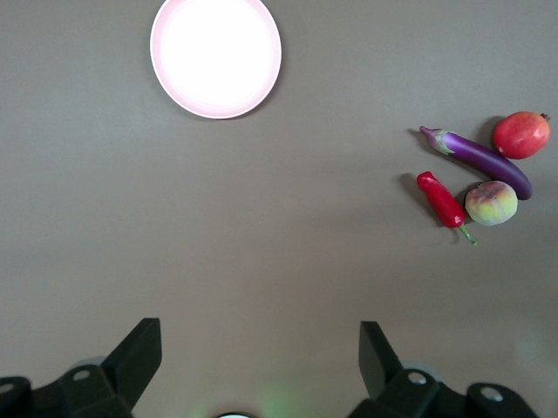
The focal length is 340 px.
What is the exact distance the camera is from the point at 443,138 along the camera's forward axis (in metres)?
0.566

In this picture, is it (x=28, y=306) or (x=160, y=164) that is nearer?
(x=160, y=164)

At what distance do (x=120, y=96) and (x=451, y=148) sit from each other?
0.554m

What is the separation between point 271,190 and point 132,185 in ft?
0.777

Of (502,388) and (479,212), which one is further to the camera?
(479,212)

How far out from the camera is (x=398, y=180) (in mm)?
613

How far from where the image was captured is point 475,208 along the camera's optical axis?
586 millimetres

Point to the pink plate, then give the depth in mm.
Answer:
(215, 56), 532 mm

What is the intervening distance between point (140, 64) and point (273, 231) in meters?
0.350

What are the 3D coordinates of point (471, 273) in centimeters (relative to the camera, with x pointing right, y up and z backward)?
(37.9, -12.2, -67.1)

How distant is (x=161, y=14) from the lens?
19.31 inches

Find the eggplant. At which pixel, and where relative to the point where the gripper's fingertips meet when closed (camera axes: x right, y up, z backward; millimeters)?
[483,156], offset (356, 159, -411)

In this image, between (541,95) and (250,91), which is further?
(541,95)

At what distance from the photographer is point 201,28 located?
521 mm

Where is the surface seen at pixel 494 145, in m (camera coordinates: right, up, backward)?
(0.390, 0.123, -0.613)

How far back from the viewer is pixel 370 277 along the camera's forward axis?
65.3 centimetres

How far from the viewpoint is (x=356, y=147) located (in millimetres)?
592

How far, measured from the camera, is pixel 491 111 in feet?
1.964

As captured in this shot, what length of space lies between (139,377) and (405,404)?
3.82 inches
